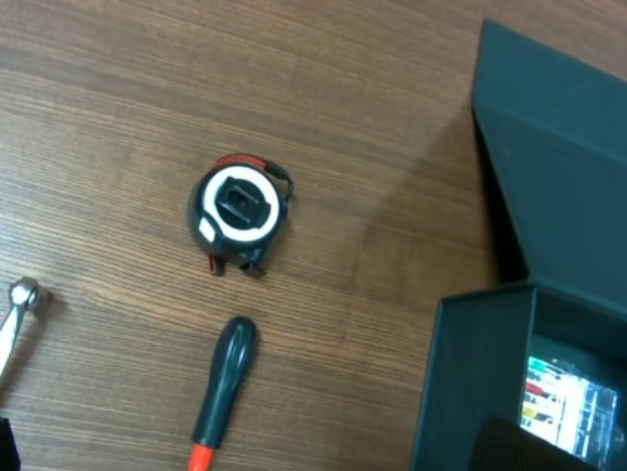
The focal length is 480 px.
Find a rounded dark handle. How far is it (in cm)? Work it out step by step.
Location: (235, 349)
Endpoints: (203, 445), (245, 318)
Apparent size = sqrt((245 - 203)^2 + (445 - 318)^2) = 134 px
Physical size ≈ 7.5 cm
Depth = focal length * physical size / apparent size = 480 * 7.5 / 134 = 26.9 cm
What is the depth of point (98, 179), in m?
0.297
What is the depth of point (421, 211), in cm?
34.6
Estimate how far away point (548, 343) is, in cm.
34.7
